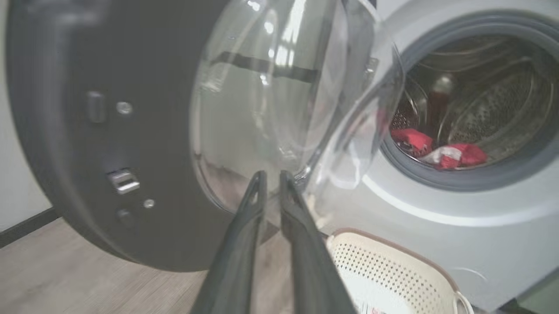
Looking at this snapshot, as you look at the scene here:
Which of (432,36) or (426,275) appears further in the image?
(426,275)

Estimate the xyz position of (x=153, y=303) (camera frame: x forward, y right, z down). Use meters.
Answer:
(0.514, -0.313, 0.343)

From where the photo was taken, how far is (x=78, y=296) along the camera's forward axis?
501 mm

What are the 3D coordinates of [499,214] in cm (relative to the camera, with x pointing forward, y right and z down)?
(44.7, 48.4, 10.7)

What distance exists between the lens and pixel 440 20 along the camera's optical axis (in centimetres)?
36.3

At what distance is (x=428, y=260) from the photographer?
0.52 metres

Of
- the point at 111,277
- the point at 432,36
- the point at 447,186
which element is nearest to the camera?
the point at 432,36

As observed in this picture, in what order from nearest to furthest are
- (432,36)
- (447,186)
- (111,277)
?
(432,36), (447,186), (111,277)

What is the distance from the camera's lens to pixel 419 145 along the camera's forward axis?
21.18 inches

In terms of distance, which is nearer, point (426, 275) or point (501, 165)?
point (501, 165)

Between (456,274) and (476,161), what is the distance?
0.30 m

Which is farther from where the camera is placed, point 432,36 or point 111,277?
point 111,277

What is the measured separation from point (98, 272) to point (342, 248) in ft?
2.22

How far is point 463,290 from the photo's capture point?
0.55m

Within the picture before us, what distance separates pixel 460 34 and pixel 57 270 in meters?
1.07

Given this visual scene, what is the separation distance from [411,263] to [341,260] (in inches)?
7.13

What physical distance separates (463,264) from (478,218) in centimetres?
14.1

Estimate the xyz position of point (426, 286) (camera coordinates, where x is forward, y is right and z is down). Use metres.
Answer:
(0.524, 0.371, 0.306)

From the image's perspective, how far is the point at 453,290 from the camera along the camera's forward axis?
1.515 feet

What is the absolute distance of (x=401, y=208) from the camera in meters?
0.54

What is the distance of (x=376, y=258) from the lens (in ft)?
1.90

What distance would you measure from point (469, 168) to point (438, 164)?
0.206ft

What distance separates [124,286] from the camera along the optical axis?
53.7cm
